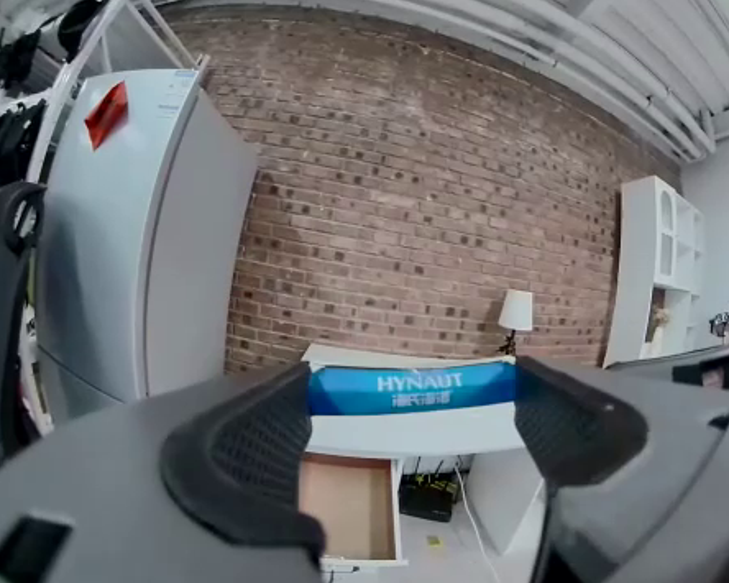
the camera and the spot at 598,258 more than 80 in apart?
no
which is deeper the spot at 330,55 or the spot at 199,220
the spot at 330,55
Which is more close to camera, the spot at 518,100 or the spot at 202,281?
the spot at 202,281
